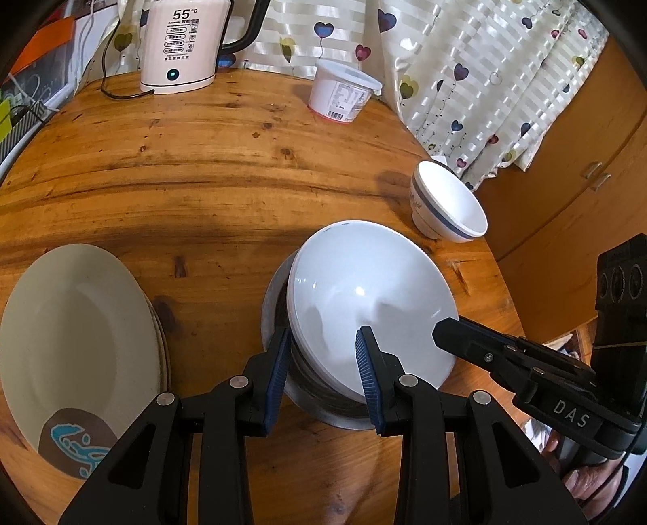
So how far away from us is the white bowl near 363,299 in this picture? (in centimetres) 17.5
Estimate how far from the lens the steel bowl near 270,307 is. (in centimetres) 13.4
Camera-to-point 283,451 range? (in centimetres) 12.9
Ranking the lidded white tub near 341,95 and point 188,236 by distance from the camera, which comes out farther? lidded white tub near 341,95
